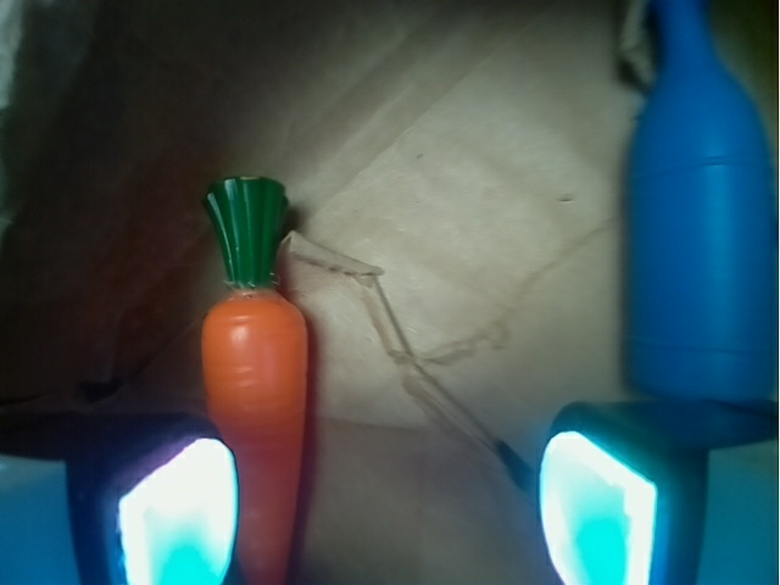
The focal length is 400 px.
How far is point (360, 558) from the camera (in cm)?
12.3
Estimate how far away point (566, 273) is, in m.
0.116
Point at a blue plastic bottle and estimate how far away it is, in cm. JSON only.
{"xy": [702, 213], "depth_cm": 8.7}
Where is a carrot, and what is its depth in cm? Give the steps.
Location: (252, 340)
Endpoints: (204, 381), (305, 381)
Size in pixels = 305 - 204 = 101 px
True size ≈ 2.8 cm
Depth = focal length * true size / size in pixels = 400 * 2.8 / 101 = 11.1 cm
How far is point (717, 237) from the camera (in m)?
0.085
